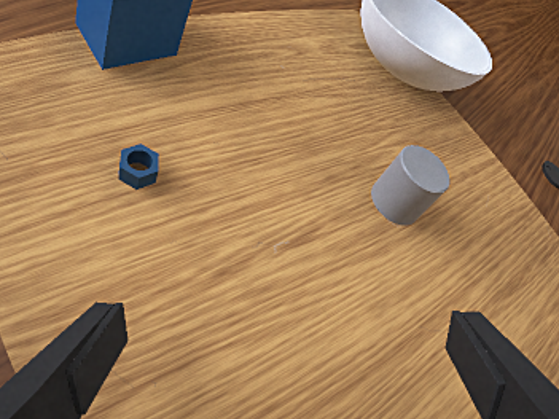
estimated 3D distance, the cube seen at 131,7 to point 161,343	5.9 inches.
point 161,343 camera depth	6.2 inches.
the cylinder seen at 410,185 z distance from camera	8.3 inches.
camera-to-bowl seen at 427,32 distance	13.6 inches.
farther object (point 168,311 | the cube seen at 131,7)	The cube seen at 131,7.
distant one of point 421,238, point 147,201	Point 421,238.
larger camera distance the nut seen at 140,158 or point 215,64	Point 215,64.
